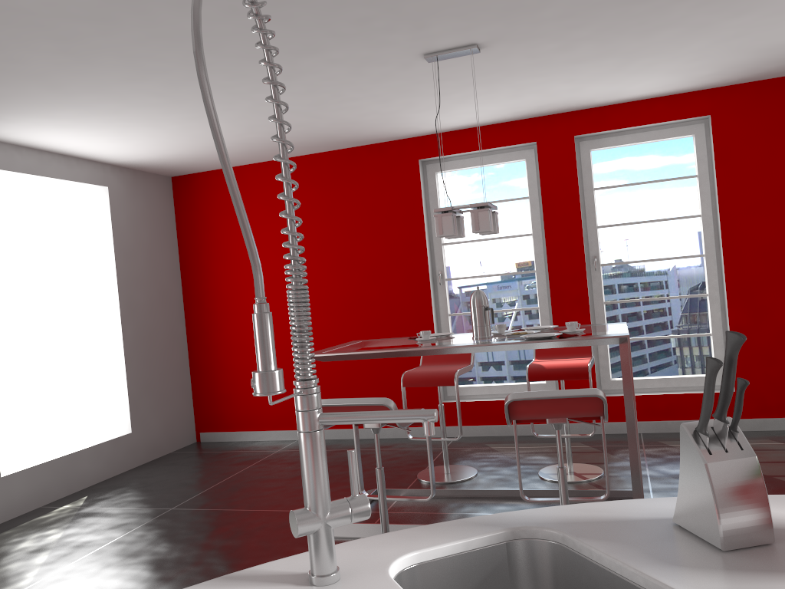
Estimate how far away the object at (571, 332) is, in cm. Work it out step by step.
Endpoints: (559, 332), (585, 330)
Physical size ≈ 13.5 cm
Size in the image = √((585 − 559)² + (332 − 330)²) = 26 px
Focal length ≈ 680 px
Distance from the camera = focal length × physical size ÷ size in the image = 680 × 13.5 ÷ 26 = 353.1 cm
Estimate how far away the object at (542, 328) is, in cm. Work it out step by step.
Endpoints: (524, 328), (555, 327)
Physical size ≈ 18.1 cm
Size in the image = √((555 − 524)² + (328 − 327)²) = 31 px
Distance from the camera = focal length × physical size ÷ size in the image = 680 × 18.1 ÷ 31 = 397.0 cm
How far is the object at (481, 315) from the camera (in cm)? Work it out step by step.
Endpoints: (479, 288), (484, 342)
Physical size ≈ 29.6 cm
Size in the image = √((484 − 479)² + (342 − 288)²) = 54 px
Distance from the camera = focal length × physical size ÷ size in the image = 680 × 29.6 ÷ 54 = 372.7 cm
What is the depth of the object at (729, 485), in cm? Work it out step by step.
Endpoints: (712, 423), (712, 544)
Physical size ≈ 19.3 cm
Size in the image = 544 − 423 = 121 px
Distance from the camera = focal length × physical size ÷ size in the image = 680 × 19.3 ÷ 121 = 108.5 cm
